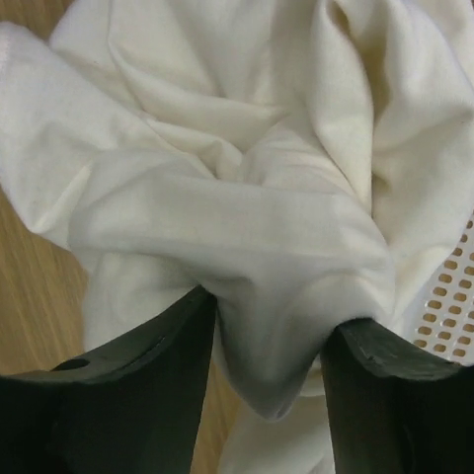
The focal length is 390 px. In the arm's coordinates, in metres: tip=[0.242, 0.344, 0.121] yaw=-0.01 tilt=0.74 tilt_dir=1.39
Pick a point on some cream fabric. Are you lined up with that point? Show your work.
Cream fabric: pixel (283, 155)
Going straight down, the gripper lands at: (264, 290)
Error right in the picture ≈ 0.005 m
Error up in the picture ≈ 0.049 m
Picture right, in the arm's axes = (cos(yaw), sin(yaw)) = (cos(-0.01), sin(-0.01)) = (1.000, -0.010)
Picture up, in the arm's axes = (-sin(yaw), cos(yaw)) = (0.010, 1.000)
Move = error right × picture right + error up × picture up = 0.005 × (1.000, -0.010) + 0.049 × (0.010, 1.000) = (0.005, 0.049) m
New position = tip + move = (0.242, 0.344) + (0.005, 0.049) = (0.247, 0.393) m
Distance to move = √(0.005² + 0.049²) = 0.049 m
Lined up (within 0.02 m)? 0.049 ≥ 0.02, so no
